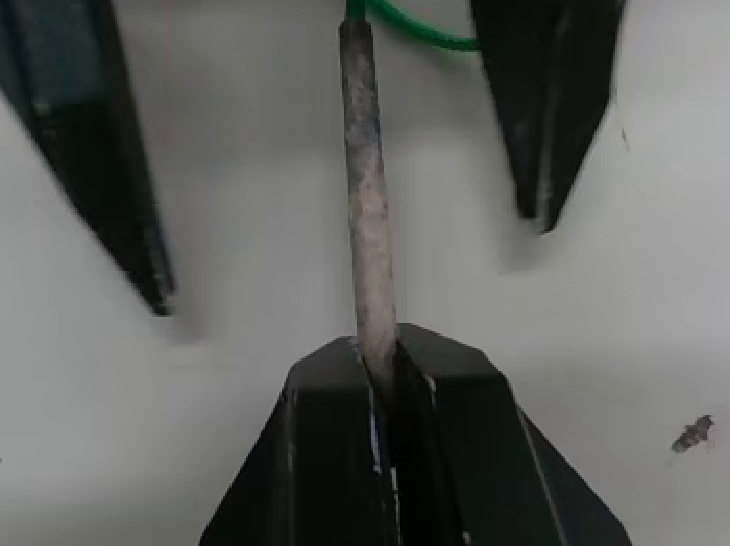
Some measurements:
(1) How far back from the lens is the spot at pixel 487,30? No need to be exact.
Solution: 4 inches
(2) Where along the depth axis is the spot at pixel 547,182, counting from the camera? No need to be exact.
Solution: 4 inches
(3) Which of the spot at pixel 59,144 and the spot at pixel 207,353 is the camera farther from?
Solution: the spot at pixel 207,353
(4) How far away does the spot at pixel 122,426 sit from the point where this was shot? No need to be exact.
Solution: 4 inches
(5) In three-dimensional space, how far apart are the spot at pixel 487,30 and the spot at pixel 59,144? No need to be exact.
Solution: 2 inches
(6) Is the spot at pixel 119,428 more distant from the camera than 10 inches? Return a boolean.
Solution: false
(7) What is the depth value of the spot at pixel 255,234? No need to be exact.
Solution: 5 inches
